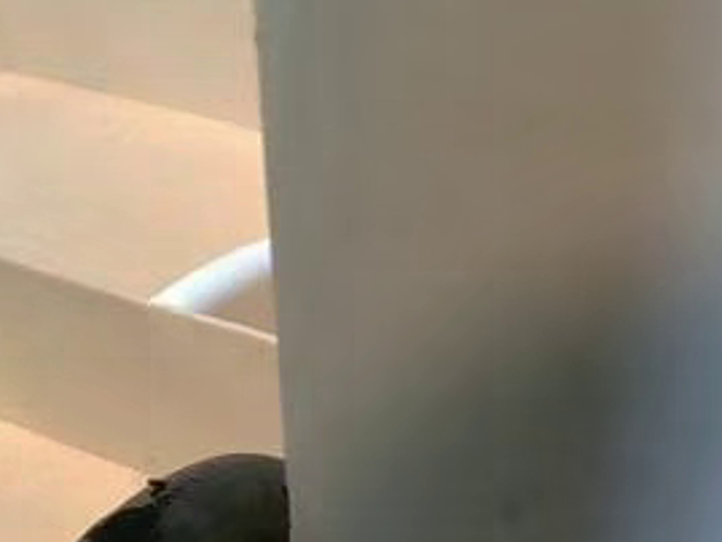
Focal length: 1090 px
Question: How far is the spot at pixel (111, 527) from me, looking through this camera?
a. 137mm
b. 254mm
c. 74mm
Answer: c.

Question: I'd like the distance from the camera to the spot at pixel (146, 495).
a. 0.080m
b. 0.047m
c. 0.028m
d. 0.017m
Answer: a.

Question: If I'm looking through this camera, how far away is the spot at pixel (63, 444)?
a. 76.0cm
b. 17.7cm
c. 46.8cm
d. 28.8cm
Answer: b.

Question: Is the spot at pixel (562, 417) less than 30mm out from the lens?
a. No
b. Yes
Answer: a.

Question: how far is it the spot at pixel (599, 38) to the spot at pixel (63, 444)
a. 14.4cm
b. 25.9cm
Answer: a.

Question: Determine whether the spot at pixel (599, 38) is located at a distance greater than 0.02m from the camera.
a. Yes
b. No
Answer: a.

